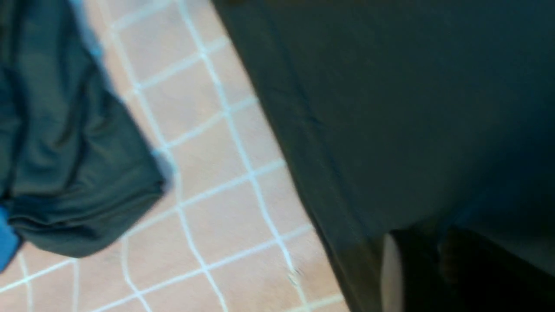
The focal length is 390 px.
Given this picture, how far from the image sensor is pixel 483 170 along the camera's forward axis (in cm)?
17.7

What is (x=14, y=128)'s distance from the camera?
0.851ft

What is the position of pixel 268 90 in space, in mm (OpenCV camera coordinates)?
(-6, -38, 211)

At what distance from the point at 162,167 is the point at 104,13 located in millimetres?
106

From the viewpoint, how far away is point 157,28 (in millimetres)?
237

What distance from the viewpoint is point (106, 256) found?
0.250m

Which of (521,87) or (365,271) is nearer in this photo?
(521,87)

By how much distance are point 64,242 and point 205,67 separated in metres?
0.143

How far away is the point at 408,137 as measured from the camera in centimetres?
18.8

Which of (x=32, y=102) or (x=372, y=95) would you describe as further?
(x=32, y=102)

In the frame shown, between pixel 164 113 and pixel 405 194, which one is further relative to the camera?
pixel 164 113

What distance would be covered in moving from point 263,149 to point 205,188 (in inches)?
1.68

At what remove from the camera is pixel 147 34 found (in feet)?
0.785

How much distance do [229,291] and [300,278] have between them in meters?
0.043

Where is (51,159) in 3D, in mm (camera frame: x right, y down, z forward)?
(-148, -1, 256)

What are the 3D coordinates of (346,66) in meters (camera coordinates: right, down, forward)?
(0.034, -0.048, 0.198)

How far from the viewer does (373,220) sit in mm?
195

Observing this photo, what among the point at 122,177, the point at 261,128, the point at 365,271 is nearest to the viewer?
the point at 365,271

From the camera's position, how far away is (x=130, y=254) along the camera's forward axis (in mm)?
244

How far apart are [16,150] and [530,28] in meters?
0.301

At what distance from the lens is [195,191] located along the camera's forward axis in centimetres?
23.0

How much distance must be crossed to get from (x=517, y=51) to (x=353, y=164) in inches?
3.43

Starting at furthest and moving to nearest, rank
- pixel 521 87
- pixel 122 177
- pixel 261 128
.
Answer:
pixel 122 177
pixel 261 128
pixel 521 87
